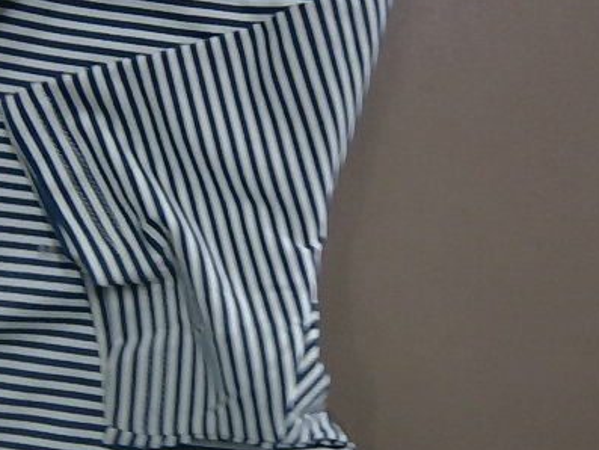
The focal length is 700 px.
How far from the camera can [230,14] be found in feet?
0.972

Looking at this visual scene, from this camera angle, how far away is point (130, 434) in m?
0.287

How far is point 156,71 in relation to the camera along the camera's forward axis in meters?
0.289

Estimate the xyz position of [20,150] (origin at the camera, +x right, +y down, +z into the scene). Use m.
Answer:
(-0.117, -0.031, 0.290)

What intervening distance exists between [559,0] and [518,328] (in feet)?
0.467

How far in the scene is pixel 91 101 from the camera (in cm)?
29.2

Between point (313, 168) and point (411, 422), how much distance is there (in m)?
0.118

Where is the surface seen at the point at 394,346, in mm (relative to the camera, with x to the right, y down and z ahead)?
(41, 53, 302)

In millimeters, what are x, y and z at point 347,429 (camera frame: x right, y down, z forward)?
(21, 89, 303)

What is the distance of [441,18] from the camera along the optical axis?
30.1cm

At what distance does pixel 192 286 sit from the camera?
11.03 inches

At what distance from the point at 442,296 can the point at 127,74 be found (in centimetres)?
16.4

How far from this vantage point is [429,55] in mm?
301

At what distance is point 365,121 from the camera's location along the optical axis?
11.86 inches

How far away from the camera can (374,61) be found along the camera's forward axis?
299 mm

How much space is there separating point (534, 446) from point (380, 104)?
16.2 centimetres

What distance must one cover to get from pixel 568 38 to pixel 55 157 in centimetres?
22.5

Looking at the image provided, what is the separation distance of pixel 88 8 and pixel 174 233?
0.104 meters
